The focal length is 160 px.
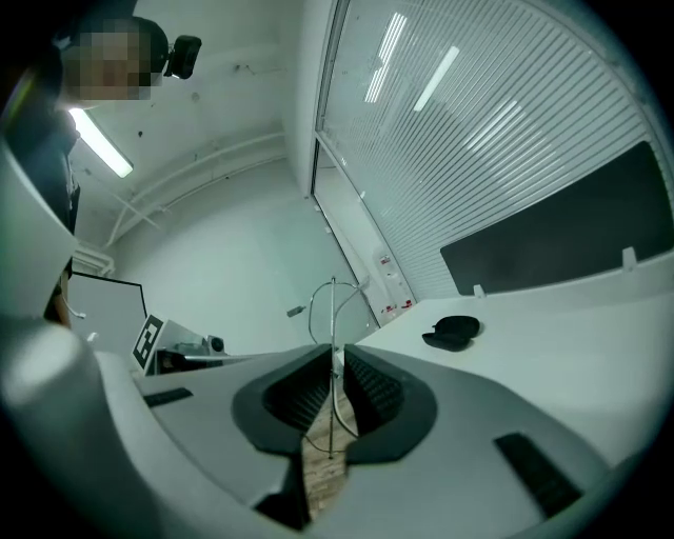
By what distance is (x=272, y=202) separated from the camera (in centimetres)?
186.1

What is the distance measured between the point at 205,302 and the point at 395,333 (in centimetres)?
192.7

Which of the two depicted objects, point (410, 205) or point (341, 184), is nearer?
point (410, 205)

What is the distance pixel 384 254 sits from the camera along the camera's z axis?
6.621 feet

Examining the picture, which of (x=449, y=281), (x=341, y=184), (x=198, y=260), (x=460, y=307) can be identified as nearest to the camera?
(x=460, y=307)

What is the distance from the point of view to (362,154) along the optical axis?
0.807 meters

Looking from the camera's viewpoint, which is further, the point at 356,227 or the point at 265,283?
the point at 356,227

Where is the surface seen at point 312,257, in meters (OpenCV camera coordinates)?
(-0.286, -0.122, 1.751)

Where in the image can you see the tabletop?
(568, 337)

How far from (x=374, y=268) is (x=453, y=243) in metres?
1.521

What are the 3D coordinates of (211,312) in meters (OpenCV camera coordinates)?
(-1.406, 0.488, 1.451)

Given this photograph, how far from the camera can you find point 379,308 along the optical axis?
6.290ft

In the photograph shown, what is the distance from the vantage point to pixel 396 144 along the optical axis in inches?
22.84

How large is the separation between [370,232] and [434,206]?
1608 millimetres

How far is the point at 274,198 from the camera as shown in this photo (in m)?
1.880

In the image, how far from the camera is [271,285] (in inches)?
63.81

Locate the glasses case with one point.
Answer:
(452, 333)

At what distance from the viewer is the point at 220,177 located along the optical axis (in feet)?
5.949

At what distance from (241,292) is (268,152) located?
2.040 meters
